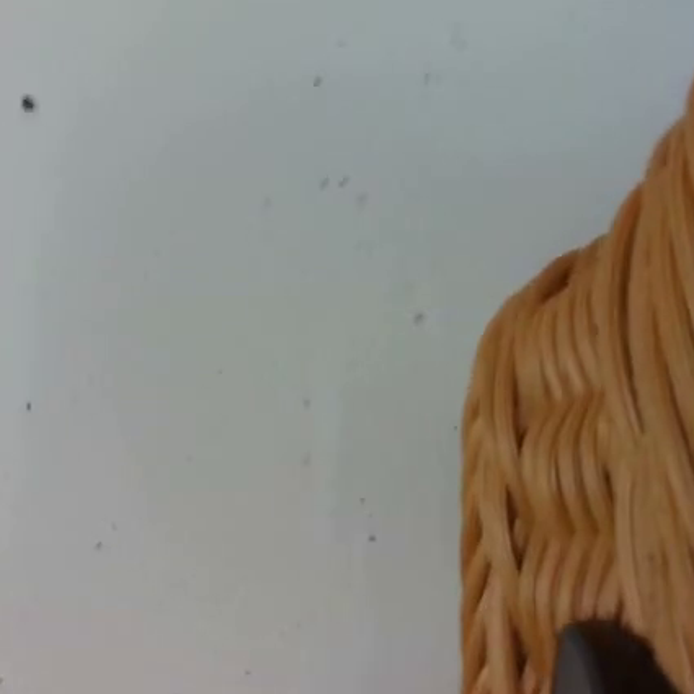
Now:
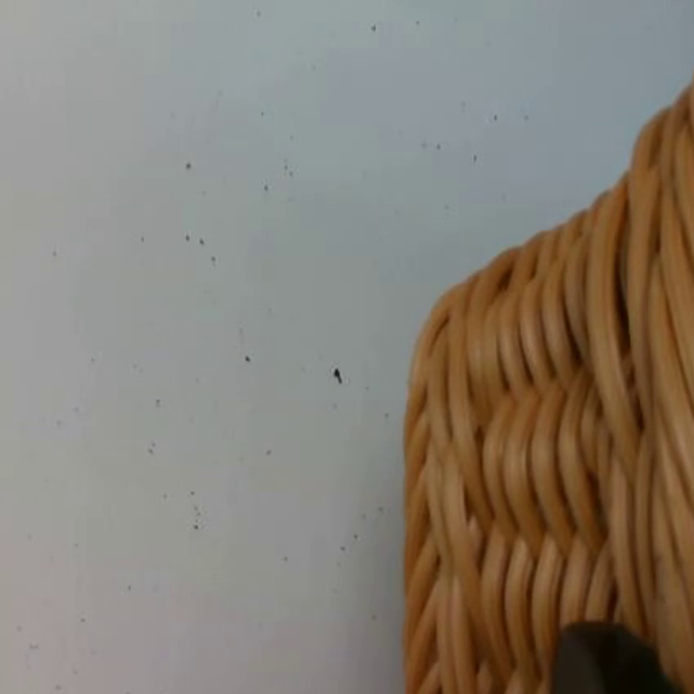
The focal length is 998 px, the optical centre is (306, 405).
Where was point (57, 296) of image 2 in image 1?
[145, 317]
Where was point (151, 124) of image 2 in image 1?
[235, 63]
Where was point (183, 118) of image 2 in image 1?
[277, 40]
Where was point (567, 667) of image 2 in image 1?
on the gripper
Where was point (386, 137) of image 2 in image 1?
out of view
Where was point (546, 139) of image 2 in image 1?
out of view
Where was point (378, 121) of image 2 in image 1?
out of view
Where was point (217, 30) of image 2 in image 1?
out of view
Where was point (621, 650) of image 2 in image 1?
on the gripper
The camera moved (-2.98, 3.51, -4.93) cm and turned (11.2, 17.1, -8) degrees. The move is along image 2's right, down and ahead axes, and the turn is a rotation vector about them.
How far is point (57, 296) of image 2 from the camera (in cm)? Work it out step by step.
Match in image 1: (145, 317)
Lens distortion: small
With the camera's turn undone = (145, 317) rotated by (-11.2, -17.1, 8) degrees = (-185, 468)
Disparity in x = -185 - 57 = -242 px
Pixels from centre = -185 - 306 = -491 px
Depth = (focal length * move right - pixels from centre * move ahead) / disparity = (998 * (-2.98) - (-491) * (-4.93)) / (-242) = (-2974.04 - 2420.63) / (-242) = -5394.67 / (-242) = 22.3 cm
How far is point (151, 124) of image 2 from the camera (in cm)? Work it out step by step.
Match in image 1: (235, 63)
Lens distortion: small
With the camera's turn undone = (235, 63) rotated by (-11.2, -17.1, 8) degrees = (-32, 229)
Disparity in x = -32 - 151 = -183 px
Pixels from centre = -32 - 306 = -338 px
Depth = (focal length * move right - pixels from centre * move ahead) / disparity = (998 * (-2.98) - (-338) * (-4.93)) / (-183) = (-2974.04 - 1666.34) / (-183) = -4640.38 / (-183) = 25.4 cm
